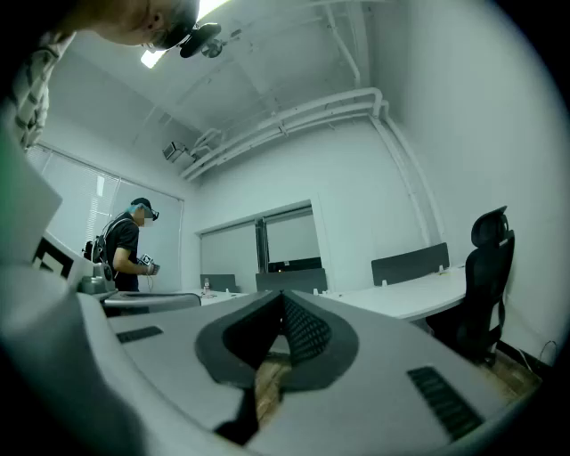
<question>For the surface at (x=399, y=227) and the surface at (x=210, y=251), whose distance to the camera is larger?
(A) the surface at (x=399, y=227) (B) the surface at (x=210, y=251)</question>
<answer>B</answer>
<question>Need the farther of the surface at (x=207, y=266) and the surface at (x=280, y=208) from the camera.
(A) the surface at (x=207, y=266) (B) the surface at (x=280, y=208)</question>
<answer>A</answer>
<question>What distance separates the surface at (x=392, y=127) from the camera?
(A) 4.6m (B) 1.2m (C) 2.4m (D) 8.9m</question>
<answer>B</answer>
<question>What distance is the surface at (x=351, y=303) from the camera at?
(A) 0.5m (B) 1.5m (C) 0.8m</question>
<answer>C</answer>
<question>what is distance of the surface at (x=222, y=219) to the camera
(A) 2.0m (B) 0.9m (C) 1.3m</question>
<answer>A</answer>
